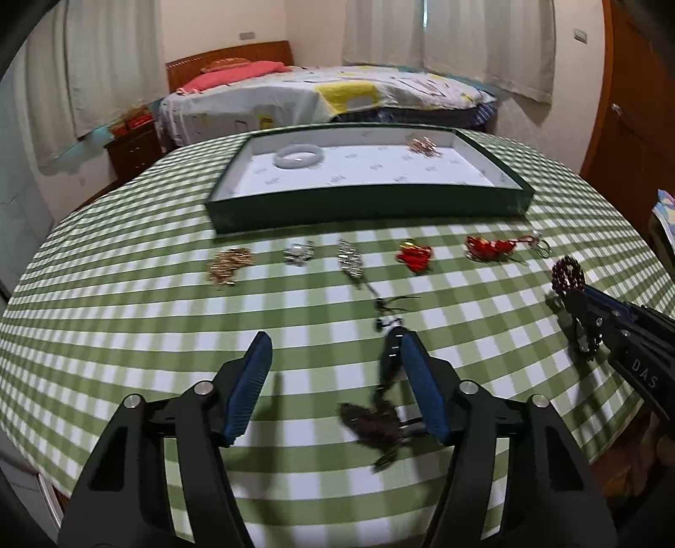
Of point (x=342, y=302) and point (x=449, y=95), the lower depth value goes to point (x=342, y=302).
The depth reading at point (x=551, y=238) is 0.210 m.
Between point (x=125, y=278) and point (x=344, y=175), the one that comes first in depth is point (x=125, y=278).
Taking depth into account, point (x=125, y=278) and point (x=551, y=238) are 0.438 m apart.
